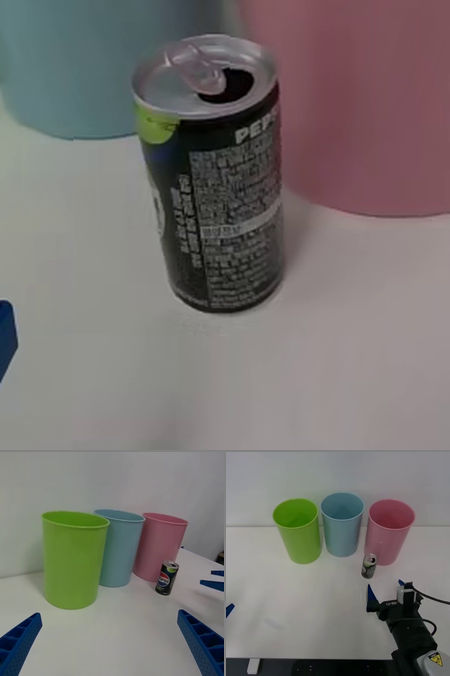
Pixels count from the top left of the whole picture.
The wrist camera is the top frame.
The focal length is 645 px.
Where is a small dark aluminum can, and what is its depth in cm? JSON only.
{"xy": [214, 176], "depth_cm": 22.0}
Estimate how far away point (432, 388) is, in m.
0.23
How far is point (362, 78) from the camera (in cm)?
26.7
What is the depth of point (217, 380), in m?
0.24
